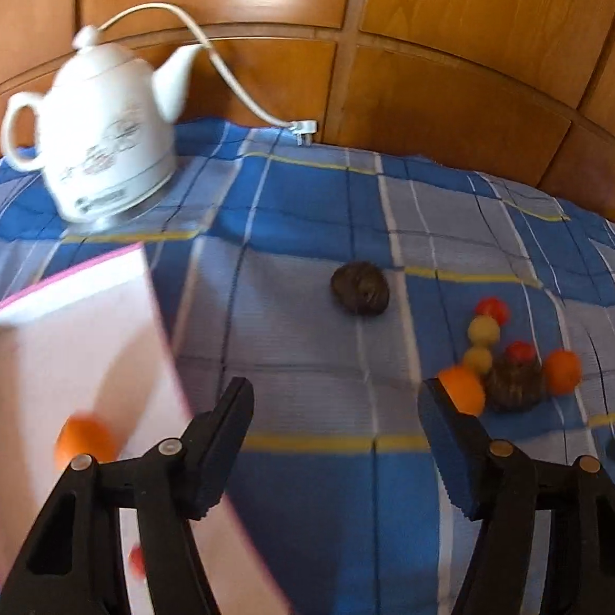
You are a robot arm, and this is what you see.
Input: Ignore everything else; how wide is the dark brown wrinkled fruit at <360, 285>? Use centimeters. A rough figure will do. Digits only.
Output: 4
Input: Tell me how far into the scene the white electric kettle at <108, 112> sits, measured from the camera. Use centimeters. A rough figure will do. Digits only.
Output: 19
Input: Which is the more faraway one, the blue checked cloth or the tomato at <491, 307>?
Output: tomato
